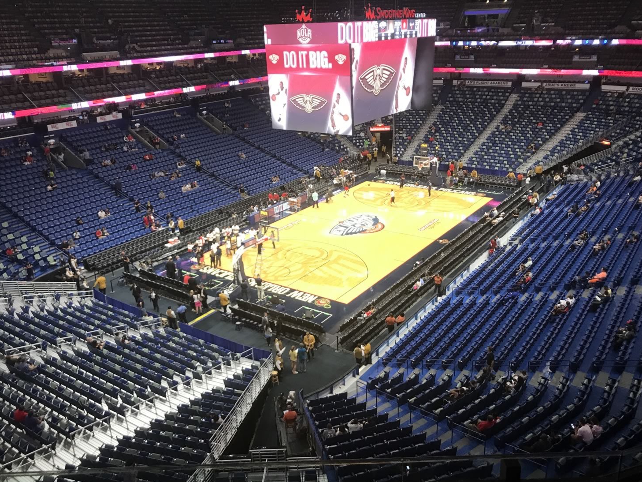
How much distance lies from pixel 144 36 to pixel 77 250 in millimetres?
20890

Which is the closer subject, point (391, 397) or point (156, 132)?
point (391, 397)

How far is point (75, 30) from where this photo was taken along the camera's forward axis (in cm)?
3670

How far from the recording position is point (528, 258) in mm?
23656

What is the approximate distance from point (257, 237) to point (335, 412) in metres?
17.0

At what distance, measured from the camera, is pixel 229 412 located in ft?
42.5

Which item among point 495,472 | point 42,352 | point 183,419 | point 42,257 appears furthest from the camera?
point 42,257

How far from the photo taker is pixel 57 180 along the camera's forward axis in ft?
106

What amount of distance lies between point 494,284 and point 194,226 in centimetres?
1851

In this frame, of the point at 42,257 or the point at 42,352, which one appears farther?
the point at 42,257

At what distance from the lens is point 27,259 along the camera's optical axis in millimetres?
25890

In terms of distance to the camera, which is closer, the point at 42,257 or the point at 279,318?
the point at 279,318

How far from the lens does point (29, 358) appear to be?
50.1 feet

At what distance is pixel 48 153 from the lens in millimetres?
33992

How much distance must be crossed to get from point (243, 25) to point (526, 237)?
1317 inches

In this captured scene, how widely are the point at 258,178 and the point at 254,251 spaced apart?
10.9m

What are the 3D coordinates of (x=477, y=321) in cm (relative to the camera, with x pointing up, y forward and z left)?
(-285, 1856, -555)

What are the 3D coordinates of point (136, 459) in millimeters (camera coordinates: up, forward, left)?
(-4501, 10824, 3809)

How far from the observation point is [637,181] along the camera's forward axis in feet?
102

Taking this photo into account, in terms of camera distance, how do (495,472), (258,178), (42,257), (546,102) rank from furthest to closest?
1. (546,102)
2. (258,178)
3. (42,257)
4. (495,472)

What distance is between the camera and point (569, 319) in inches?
699

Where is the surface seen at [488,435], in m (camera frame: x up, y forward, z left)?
(-4.43, 11.93, -3.81)

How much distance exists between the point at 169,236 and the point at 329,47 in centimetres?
1406
